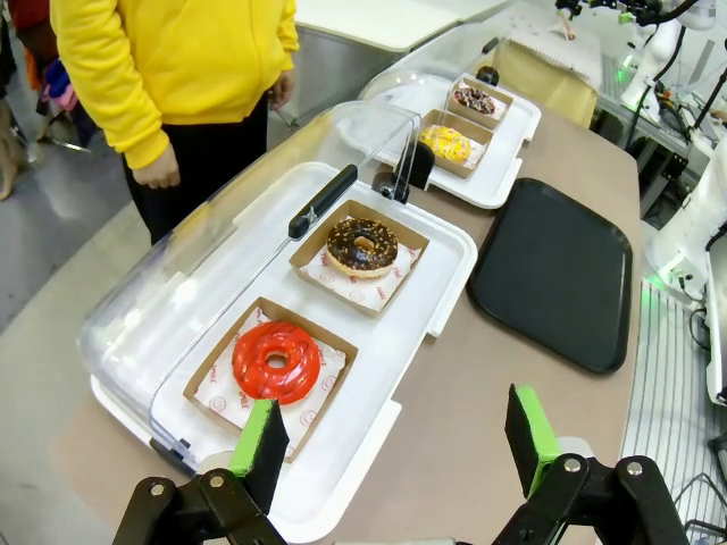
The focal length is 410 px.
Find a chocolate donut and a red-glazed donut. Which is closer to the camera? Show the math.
Chocolate donut: pixel (361, 246), depth ~ 52.4 cm
Red-glazed donut: pixel (289, 383), depth ~ 39.3 cm
Depths: 39.3 < 52.4
Closer: red-glazed donut
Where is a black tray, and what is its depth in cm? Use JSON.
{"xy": [551, 277], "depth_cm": 58.6}
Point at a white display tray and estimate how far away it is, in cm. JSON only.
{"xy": [316, 485], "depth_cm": 36.6}
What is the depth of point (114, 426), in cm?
36.9
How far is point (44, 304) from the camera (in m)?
1.414
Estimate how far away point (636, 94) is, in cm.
137.6
